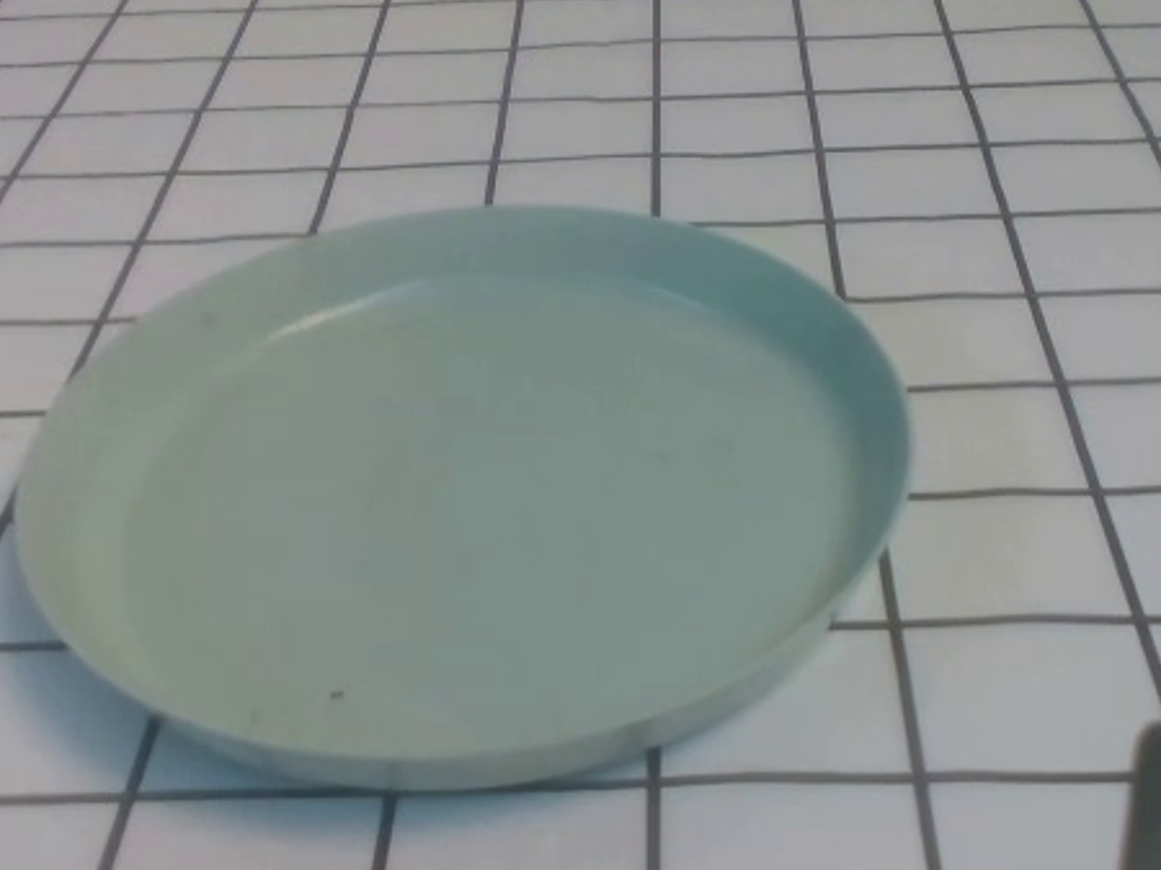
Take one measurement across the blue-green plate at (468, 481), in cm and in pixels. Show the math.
Physical size ≈ 18.7 cm
Edge pixels: (16, 498), (904, 498)
Size in pixels = 904 - 16 = 888 px
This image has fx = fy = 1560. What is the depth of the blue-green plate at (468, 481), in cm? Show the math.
Distance from the camera = focal length × physical size / size in pixels = 1560 × 18.7 / 888 = 32.9 cm
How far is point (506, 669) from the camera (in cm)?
31.1
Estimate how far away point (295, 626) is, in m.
0.32
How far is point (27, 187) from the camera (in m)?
0.50
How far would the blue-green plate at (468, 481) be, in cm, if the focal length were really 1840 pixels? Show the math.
Distance from the camera = focal length × physical size / size in pixels = 1840 × 18.7 / 888 = 38.7 cm
